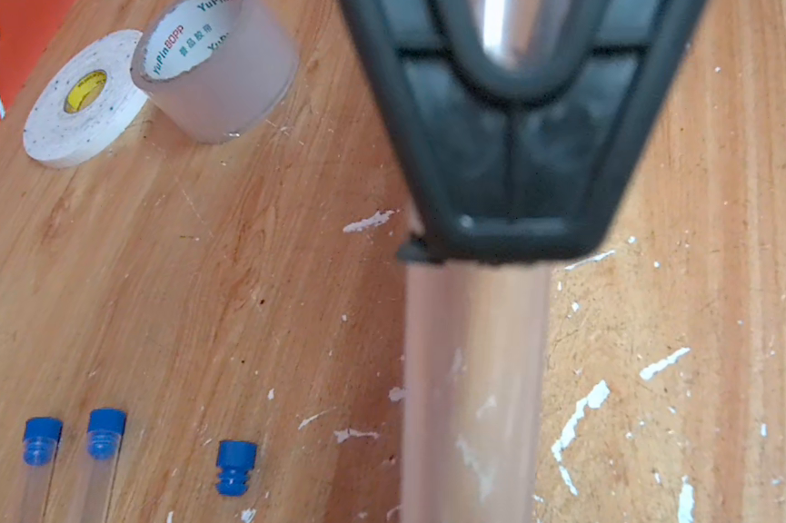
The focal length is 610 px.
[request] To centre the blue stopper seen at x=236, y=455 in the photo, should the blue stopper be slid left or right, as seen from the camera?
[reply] right
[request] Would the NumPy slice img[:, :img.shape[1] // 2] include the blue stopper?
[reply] yes
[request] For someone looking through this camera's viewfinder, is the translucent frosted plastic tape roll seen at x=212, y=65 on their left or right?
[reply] left
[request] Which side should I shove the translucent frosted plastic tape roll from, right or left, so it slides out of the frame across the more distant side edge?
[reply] left
